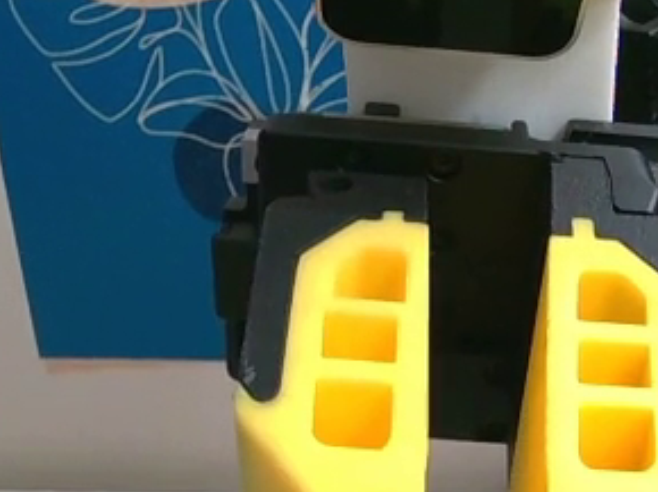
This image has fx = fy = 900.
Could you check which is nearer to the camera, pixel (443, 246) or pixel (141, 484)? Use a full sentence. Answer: Comparing how far pixel (443, 246) and pixel (141, 484) are from the camera, the nearer is pixel (443, 246).
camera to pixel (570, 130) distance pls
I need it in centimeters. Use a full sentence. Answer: Looking through the camera, pixel (570, 130) is about 17.4 centimetres away.
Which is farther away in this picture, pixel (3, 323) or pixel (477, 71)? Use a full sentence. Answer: In this photo, of pixel (3, 323) and pixel (477, 71), the more distant one is pixel (3, 323).
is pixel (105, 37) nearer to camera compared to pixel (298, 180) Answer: No.
